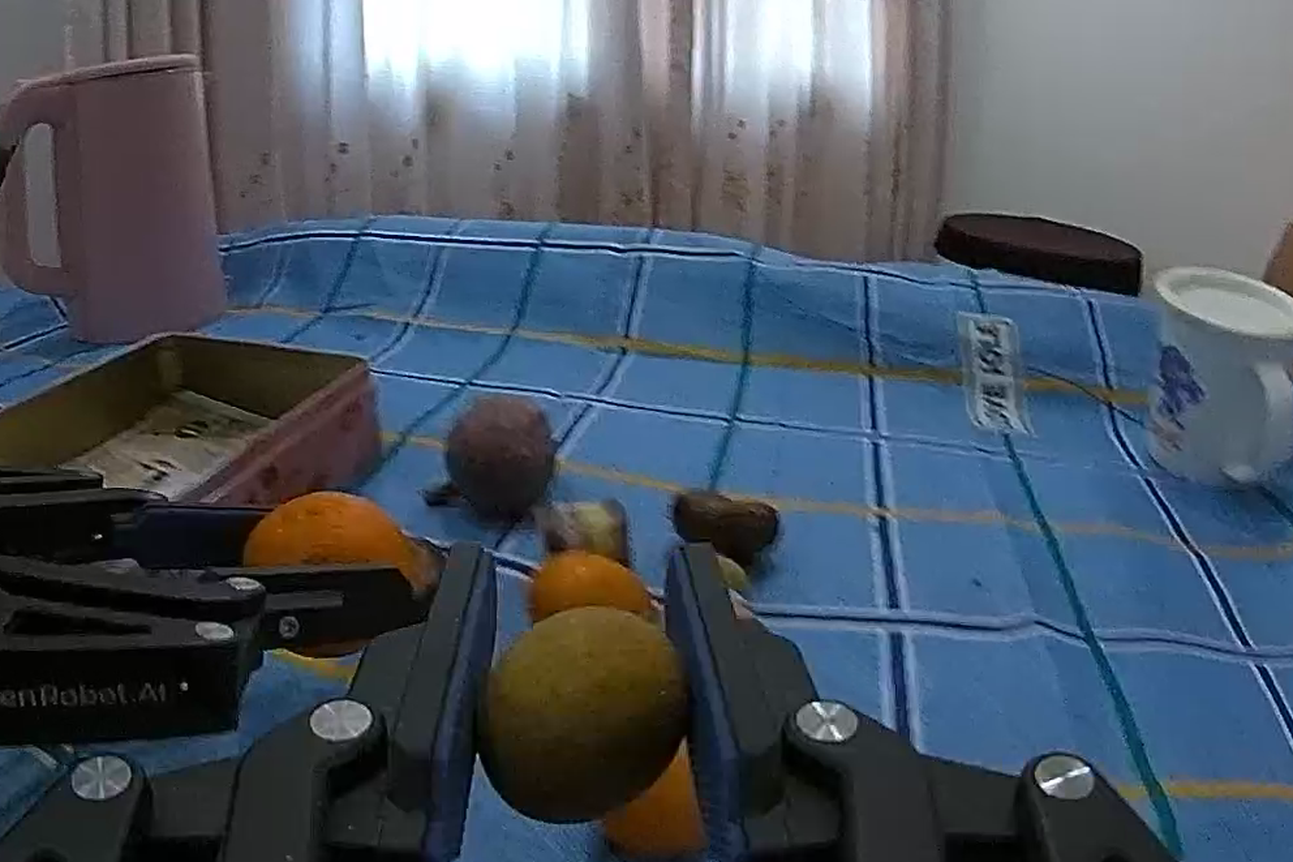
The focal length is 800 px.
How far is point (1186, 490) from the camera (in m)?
0.32
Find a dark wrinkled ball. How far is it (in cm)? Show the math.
Location: (502, 454)
Endpoints: (499, 397), (499, 519)
Size in the image = 519 - 397 = 122 px
Real size ≈ 5.0 cm
Depth = focal length * real size / size in the image = 800 * 5.0 / 122 = 32.8 cm
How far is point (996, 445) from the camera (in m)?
0.38
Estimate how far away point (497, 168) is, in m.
1.45
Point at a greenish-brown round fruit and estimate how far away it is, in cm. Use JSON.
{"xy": [581, 719], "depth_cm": 8.5}
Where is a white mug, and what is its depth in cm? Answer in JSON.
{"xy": [1227, 330], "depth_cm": 29.6}
